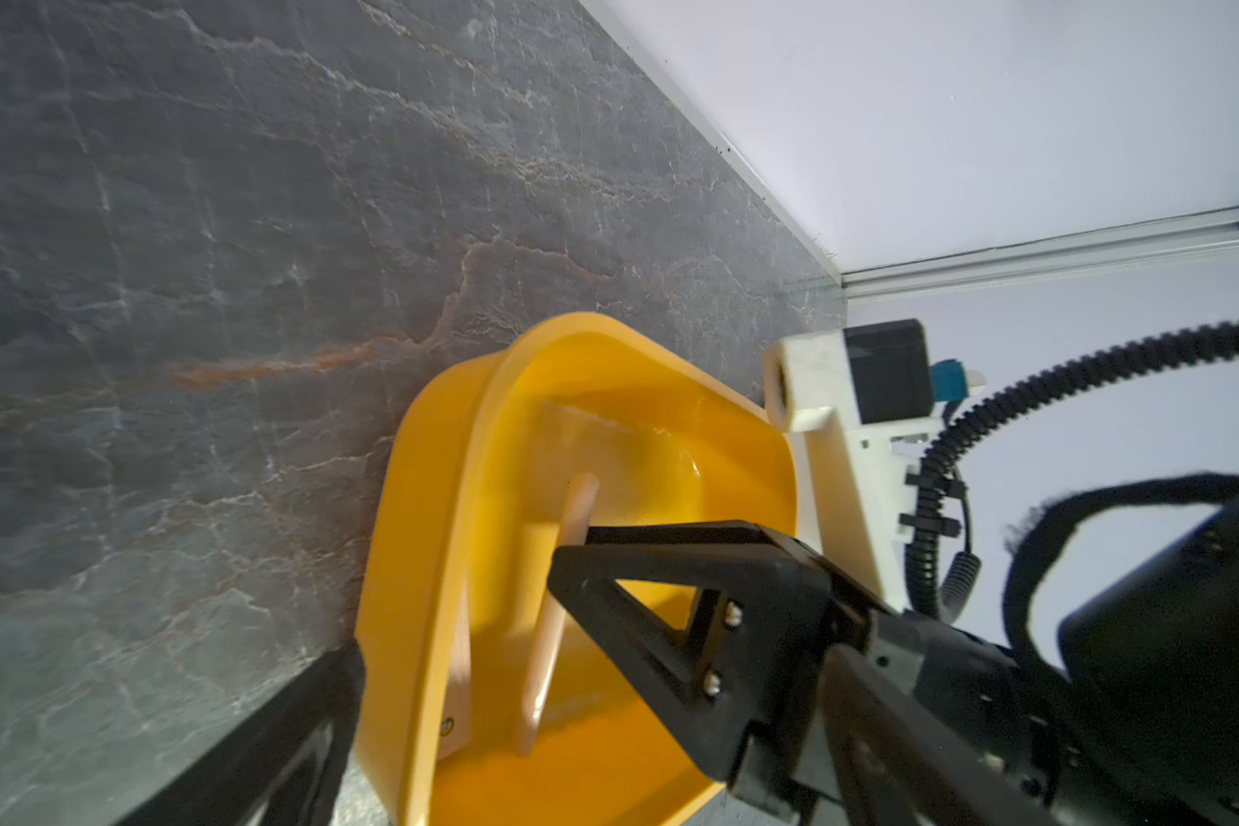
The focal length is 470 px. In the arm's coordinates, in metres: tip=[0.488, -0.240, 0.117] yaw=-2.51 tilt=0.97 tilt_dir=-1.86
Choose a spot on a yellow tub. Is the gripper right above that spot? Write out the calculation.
Yellow tub: pixel (684, 467)
Going straight down, the gripper lands at: (361, 585)
Error right in the image ~ 0.189 m
Error up in the image ~ 0.029 m
Image right, in the arm's axes = (cos(yaw), sin(yaw)) = (cos(-2.51), sin(-2.51)) = (-0.807, -0.590)
Image up, in the arm's axes = (-sin(yaw), cos(yaw)) = (0.590, -0.807)
Move = error right * image right + error up * image up = 0.189 * (-0.807, -0.590) + 0.029 * (0.590, -0.807) = (-0.135, -0.135) m
Goal = tip + move = (0.488, -0.240) + (-0.135, -0.135) = (0.353, -0.375) m
Length of the move = sqrt((-0.135)**2 + (-0.135)**2) = 0.191 m
Lined up (within 0.02 m)? 0.191 >= 0.02, so no
